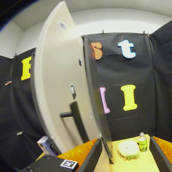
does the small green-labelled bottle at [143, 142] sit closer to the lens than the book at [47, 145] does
Yes
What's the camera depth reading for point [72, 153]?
Roughly 9.9 cm from the viewpoint.
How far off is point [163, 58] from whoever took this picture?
It's roughly 76.6 cm from the lens.
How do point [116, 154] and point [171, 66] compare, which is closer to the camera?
It looks like point [116, 154] is nearer.
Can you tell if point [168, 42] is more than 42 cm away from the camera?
Yes
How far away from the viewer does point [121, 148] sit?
I'd say 54.4 cm.
